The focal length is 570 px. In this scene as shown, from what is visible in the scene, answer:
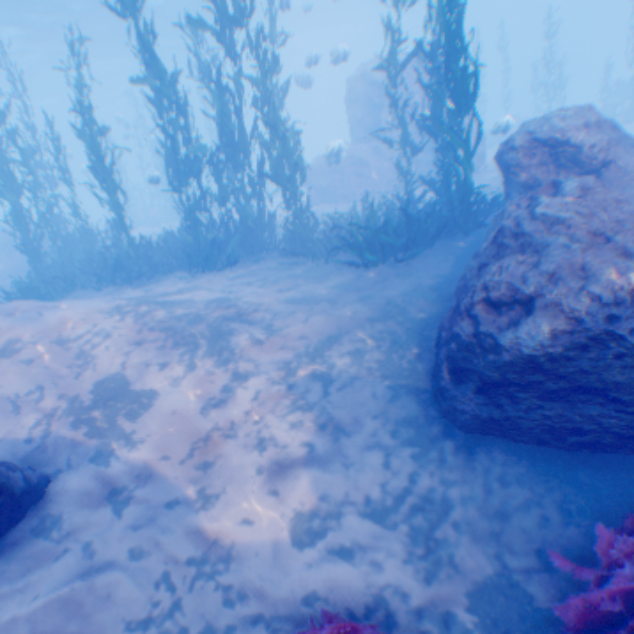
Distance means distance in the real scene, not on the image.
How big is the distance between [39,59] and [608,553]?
167 feet

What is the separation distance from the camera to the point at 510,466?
21.1 ft

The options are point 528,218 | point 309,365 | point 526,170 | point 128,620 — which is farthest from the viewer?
point 526,170

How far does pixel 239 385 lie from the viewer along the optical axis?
7.68 meters

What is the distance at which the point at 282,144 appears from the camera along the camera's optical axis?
12.4m

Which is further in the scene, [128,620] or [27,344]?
[27,344]

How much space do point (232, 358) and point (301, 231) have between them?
5.22m

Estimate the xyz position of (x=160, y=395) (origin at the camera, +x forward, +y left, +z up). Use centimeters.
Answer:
(763, 220, -112)

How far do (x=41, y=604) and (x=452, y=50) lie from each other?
10.3 m

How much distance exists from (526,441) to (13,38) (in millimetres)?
42821

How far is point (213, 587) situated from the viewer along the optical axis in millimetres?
5260

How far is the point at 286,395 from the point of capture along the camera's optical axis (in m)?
7.44

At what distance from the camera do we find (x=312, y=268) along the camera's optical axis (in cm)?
1181

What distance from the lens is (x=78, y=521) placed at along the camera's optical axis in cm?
592

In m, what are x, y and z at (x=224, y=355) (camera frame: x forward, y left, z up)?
(8.27, 1.40, -0.60)

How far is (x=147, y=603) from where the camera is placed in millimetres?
5097

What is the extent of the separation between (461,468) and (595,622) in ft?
6.74

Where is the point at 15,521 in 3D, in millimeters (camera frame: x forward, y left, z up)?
(6023, 3571, -2402)

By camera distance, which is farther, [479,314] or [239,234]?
[239,234]

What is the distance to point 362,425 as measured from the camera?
22.9 ft

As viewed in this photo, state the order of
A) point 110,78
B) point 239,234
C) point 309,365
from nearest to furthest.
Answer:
point 309,365 → point 239,234 → point 110,78

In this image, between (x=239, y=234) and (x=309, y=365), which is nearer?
(x=309, y=365)

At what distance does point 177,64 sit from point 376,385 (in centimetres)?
6113
